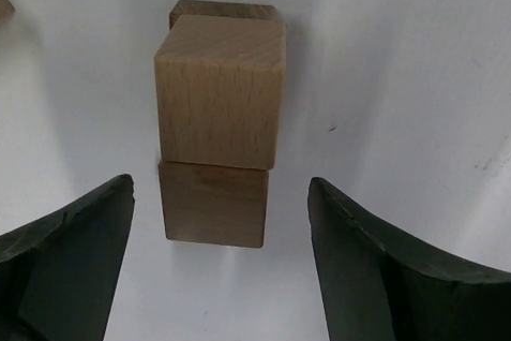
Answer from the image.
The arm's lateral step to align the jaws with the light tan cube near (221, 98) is 0.2 cm to the right.
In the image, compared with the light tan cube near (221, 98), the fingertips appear lower.
